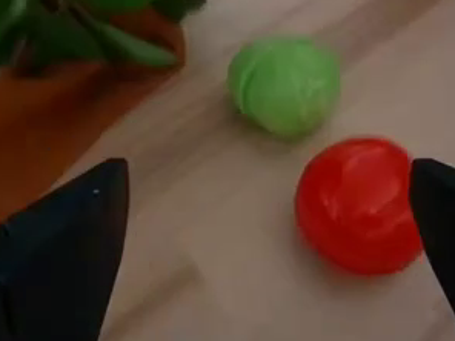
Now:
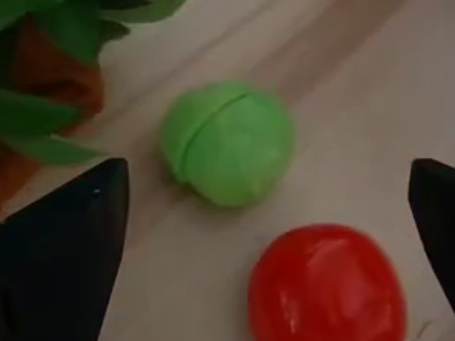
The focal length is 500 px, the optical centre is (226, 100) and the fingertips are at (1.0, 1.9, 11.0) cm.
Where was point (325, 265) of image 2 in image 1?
[358, 166]
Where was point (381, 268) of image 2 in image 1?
[409, 174]
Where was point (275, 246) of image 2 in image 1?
[318, 158]
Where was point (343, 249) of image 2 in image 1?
[375, 154]
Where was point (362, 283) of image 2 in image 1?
[390, 182]
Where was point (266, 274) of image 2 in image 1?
[310, 180]
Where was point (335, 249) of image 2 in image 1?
[368, 154]
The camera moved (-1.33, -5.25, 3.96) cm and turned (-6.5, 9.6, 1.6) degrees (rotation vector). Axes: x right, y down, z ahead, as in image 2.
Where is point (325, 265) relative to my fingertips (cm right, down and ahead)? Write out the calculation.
Same point in image 1: (358, 166)
Lens distortion: small
Without the rotation = (358, 166) rotated by (6.5, -9.6, -1.6) degrees = (272, 105)
Disparity in y = 105 - 265 = -160 px
Pixels from centre = 105 - 100 = 5 px
Depth = (focal length * move down - pixels from centre * move ahead) / disparity = (500 * (-5.25) - 5 * 3.96) / (-160) = (-2625 - 19.8) / (-160) = -2644.8 / (-160) = 16.5 cm
Right of the camera = (x - centre x) * depth / focal length = (325 - 226) * 16.5 / 500 = 3.3 cm
Down from the camera = (y - centre y) * depth / focal length = (265 - 100) * 16.5 / 500 = 5.4 cm
From the fingertips = (right, down, depth) - fingertips = (3.3, 5.4, 16.5) - (1.0, 1.9, 11.0) = (2.3, 3.5, 5.5) cm
Would the fingertips close on that exact spot? no
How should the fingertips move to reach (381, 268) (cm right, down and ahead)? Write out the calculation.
Same point in image 1: (409, 174)
Lens distortion: small
Without the rotation = (409, 174) rotated by (6.5, -9.6, -1.6) degrees = (318, 111)
Disparity in y = 111 - 268 = -157 px
Pixels from centre = 111 - 100 = 11 px
Depth = (focal length * move down - pixels from centre * move ahead) / disparity = (500 * (-5.25) - 11 * 3.96) / (-157) = (-2625 - 43.56) / (-157) = -2668.56 / (-157) = 17.0 cm
Right of the camera = (x - centre x) * depth / focal length = (381 - 226) * 17.0 / 500 = 5.3 cm
Down from the camera = (y - centre y) * depth / focal length = (268 - 100) * 17.0 / 500 = 5.7 cm
From the fingertips = (right, down, depth) - fingertips = (5.3, 5.7, 17.0) - (1.0, 1.9, 11.0) = (4.3, 3.8, 6.0) cm
Would the fingertips close on that exact spot? no
